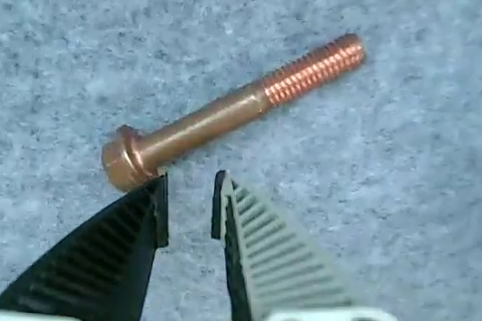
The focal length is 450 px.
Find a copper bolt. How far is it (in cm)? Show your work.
Position in the image: (230, 112)
Edges: (104, 170), (355, 34)
Span in pixels = sqrt((355 - 104)^2 + (170 - 34)^2) = 285 px
Physical span: about 7.7 cm
Depth = focal length * physical span / span in pixels = 450 * 7.7 / 285 = 12.2 cm
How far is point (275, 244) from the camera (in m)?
0.098
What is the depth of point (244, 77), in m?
0.121
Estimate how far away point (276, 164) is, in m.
0.133
